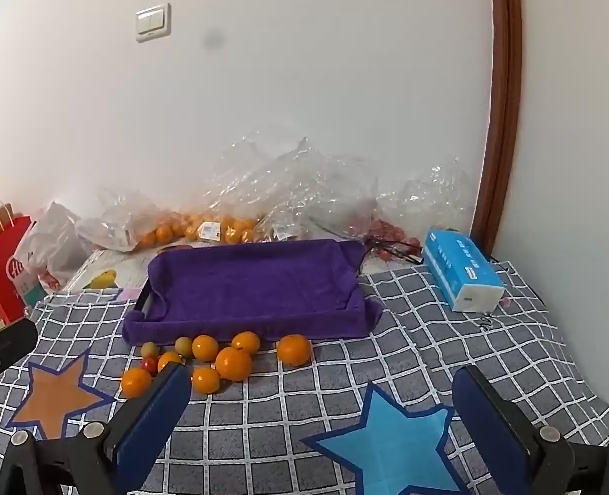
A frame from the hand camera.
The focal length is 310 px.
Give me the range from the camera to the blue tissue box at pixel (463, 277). 407 mm.
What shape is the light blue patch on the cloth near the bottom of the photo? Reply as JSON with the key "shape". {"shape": "star"}
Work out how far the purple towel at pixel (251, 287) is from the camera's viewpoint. 494 mm.
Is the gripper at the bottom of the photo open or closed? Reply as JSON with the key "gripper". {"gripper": "open"}
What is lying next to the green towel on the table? The towel is purple, with oranges beside it.
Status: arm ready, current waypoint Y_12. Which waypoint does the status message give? The status message gives waypoint Y_12.
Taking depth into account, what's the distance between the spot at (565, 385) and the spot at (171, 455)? 493 mm.
